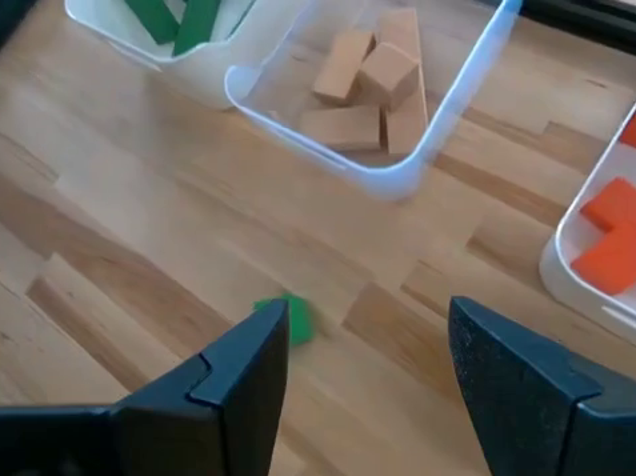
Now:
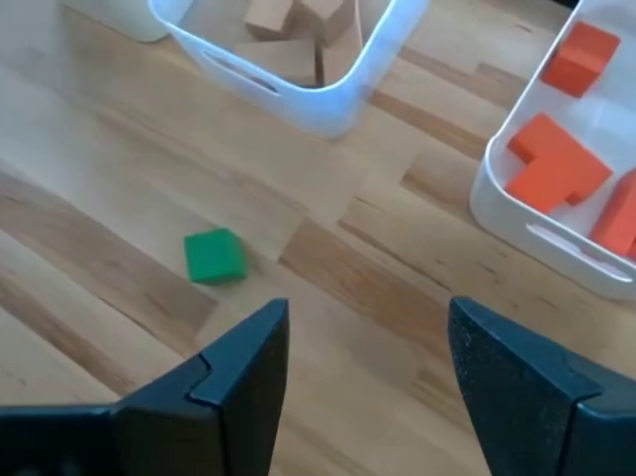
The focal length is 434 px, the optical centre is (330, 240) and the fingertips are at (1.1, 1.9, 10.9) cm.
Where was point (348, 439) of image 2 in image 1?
out of view
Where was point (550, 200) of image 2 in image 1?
[630, 274]
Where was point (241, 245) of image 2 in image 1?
[308, 310]
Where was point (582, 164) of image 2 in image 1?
out of view
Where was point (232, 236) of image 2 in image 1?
[299, 301]
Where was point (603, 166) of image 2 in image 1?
out of view
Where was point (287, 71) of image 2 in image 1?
[351, 138]
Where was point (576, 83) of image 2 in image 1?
out of view
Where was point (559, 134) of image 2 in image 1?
out of view
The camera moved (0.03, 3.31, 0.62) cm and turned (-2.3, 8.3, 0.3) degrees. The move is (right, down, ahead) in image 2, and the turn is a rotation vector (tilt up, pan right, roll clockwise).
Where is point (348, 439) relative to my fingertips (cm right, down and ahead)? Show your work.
In image 1: out of view, so can't triangulate
Depth by eye ≈ 27.1 cm
Right of the camera = (x - centre x) · depth / focal length = (348 - 330) · 27.1 / 434 = 1.1 cm
Down from the camera = (y - centre y) · depth / focal length = (439 - 240) · 27.1 / 434 = 12.4 cm
From the fingertips = (right, down, depth) - fingertips = (1.1, 12.4, 27.1) - (1.1, 1.9, 10.9) = (0.0, 10.5, 16.2) cm
Would the fingertips close on that exact spot? no
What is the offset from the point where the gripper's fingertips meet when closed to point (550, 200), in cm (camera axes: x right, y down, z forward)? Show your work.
In image 1: (630, 274)
Lens distortion: small
Without the rotation = (630, 274) rotated by (2.3, -8.3, -0.3) degrees = (545, 253)
Shift in y = 253 - 200 = 53 px
Pixels from centre = 253 - 240 = 13 px
Depth = (focal length · move down - pixels from centre · move ahead) / shift = (434 · 3.31 - 13 · 0.62) / 53 = (1436.54 - 8.06) / 53 = 1428.48 / 53 = 27.0 cm
Right of the camera = (x - centre x) · depth / focal length = (550 - 330) · 27.0 / 434 = 13.7 cm
Down from the camera = (y - centre y) · depth / focal length = (200 - 240) · 27.0 / 434 = -2.5 cm
From the fingertips = (right, down, depth) - fingertips = (13.7, -2.5, 27.0) - (1.1, 1.9, 10.9) = (12.6, -4.4, 16.1) cm
Would the fingertips close on that exact spot? no
